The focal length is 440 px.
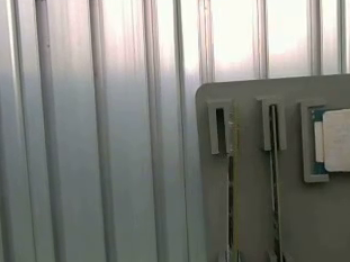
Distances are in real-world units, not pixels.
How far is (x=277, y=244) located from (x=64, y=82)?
0.642 feet

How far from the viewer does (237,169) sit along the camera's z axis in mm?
316

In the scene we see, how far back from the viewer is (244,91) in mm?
317

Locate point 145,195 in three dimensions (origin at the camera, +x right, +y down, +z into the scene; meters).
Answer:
(-0.022, 0.048, 0.334)

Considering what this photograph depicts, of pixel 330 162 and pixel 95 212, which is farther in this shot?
pixel 95 212

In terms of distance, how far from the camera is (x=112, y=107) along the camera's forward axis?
1.100 feet

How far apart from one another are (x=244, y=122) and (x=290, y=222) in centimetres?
8.0

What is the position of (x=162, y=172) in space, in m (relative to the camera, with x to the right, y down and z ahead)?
(-0.009, 0.031, 0.332)

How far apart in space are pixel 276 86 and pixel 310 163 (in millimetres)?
60

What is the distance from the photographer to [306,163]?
11.90 inches

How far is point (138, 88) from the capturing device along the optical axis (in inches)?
13.12

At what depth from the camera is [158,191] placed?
0.33m

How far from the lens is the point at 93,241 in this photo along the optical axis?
0.34m

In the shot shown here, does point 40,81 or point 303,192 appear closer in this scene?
point 303,192

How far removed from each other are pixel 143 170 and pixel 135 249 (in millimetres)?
61

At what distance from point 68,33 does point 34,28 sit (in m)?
0.03

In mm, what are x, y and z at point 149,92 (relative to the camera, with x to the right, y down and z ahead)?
(-18, -28, 334)

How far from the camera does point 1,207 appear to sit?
1.126 feet

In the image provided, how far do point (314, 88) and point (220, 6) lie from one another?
0.09 metres

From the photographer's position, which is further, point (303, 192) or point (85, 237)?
point (85, 237)

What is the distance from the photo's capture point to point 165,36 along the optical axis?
33.1cm
